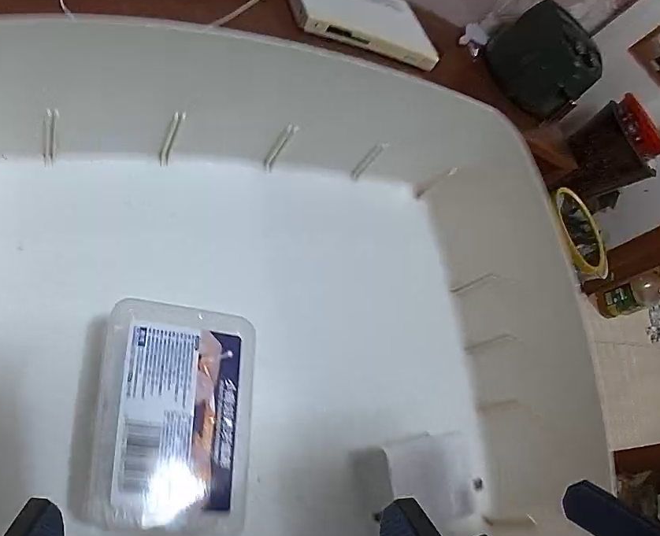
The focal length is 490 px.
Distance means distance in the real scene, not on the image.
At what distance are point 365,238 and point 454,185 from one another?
7.7cm

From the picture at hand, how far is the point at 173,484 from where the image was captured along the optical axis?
0.508 ft

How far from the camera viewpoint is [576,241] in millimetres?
1351

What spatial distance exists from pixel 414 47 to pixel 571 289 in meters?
0.822

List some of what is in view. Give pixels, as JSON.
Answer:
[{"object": "clear floss box", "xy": [172, 419]}]

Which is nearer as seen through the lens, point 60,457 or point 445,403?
point 60,457

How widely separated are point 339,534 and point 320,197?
0.170 m

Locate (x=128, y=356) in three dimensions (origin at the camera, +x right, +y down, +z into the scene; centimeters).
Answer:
(-7.5, 3.2, 16.7)

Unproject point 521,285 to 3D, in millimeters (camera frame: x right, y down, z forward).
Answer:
(117, 5, 280)

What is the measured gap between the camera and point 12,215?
0.171 metres

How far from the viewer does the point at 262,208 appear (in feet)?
0.780

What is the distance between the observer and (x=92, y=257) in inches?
7.23

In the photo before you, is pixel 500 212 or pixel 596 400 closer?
pixel 596 400

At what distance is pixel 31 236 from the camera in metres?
0.173

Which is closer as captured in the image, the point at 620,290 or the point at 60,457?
the point at 60,457

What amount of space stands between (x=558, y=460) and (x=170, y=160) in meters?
0.264

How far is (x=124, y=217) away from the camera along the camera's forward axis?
19.8 centimetres

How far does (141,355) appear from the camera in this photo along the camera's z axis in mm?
169
